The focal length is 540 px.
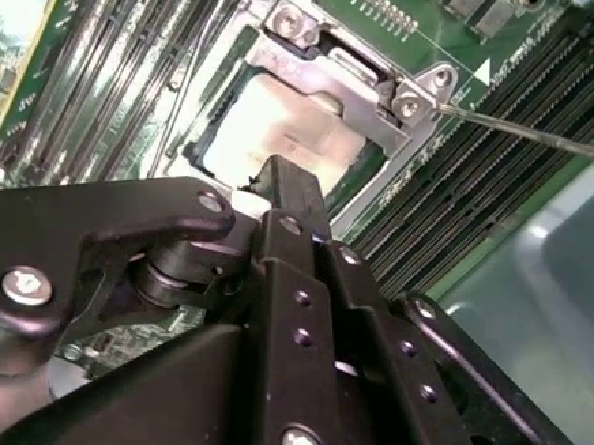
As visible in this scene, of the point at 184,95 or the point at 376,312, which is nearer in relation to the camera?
the point at 376,312

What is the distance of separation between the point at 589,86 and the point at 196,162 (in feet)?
0.421

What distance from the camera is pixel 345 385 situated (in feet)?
0.310

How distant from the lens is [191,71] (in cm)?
17.0

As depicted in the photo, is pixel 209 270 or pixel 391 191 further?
pixel 391 191

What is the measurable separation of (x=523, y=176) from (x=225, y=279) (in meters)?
0.128

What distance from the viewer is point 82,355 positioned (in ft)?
0.774

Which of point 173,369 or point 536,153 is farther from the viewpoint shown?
point 536,153

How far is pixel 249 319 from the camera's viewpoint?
9.2 centimetres

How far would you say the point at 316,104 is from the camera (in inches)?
6.77

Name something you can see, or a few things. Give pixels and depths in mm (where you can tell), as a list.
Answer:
- thin metal lever (545, 135)
- cpu (266, 132): 176 mm

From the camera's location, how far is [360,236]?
0.206 meters

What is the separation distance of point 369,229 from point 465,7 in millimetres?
81

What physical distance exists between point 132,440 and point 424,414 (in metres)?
0.044

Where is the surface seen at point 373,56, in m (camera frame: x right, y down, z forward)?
(0.023, -0.050, 0.166)

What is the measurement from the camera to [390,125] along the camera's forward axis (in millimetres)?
174

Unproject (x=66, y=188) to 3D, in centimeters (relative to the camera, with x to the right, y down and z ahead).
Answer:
(-4.2, -0.6, 9.4)

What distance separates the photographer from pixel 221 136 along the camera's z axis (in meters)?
0.176
